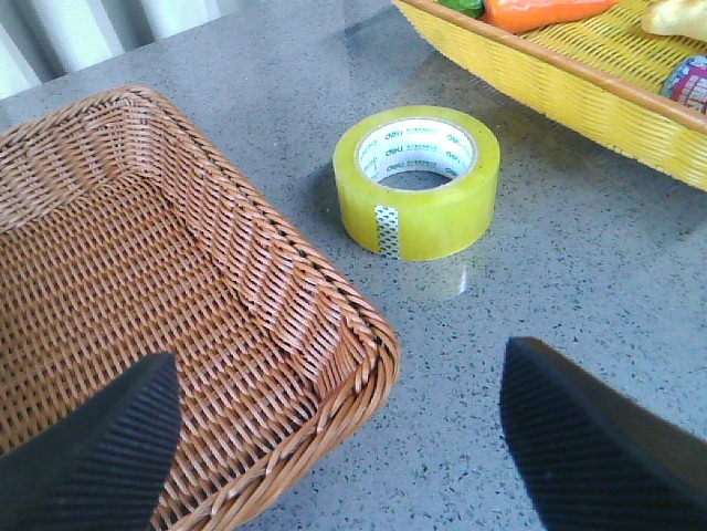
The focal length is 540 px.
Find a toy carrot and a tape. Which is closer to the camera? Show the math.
Toy carrot: at (519, 17), depth ~ 50.4 cm
Tape: at (428, 224), depth ~ 33.5 cm
Depths: 33.5 < 50.4
Answer: tape
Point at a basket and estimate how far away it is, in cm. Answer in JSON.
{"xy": [140, 248], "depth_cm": 37.9}
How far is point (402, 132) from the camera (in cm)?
39.7
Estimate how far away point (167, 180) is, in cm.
40.8
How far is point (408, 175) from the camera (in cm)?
42.1
